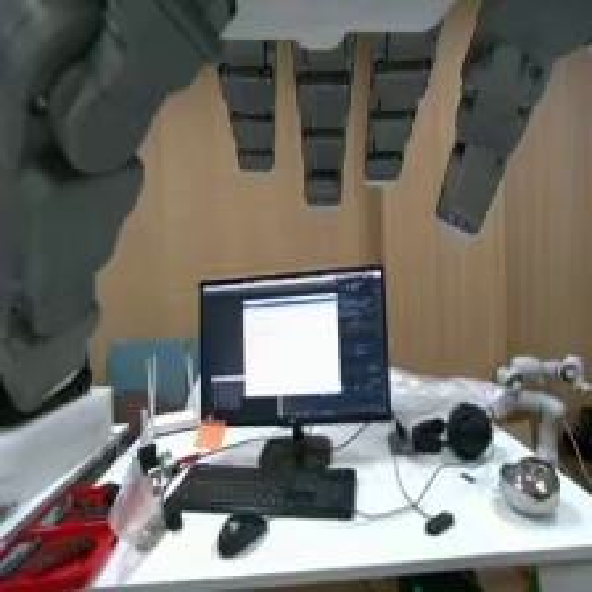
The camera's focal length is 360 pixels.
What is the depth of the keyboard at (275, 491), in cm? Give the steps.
Real span ≈ 44.3 cm
Opposite edges: (176, 489), (355, 493)
Span in pixels = sqrt((355 - 176)^2 + (493 - 489)^2) = 179 px
Distance from the camera = focal length * real span / span in pixels = 360 * 44.3 / 179 = 89.1 cm
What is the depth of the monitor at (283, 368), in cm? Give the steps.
Real span ≈ 53.4 cm
Opposite edges: (202, 372), (387, 364)
Span in pixels = sqrt((387 - 202)^2 + (372 - 364)^2) = 185 px
Distance from the camera = focal length * real span / span in pixels = 360 * 53.4 / 185 = 103.9 cm
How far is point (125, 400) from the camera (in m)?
2.651
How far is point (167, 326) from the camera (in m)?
2.820
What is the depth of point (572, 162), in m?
2.747
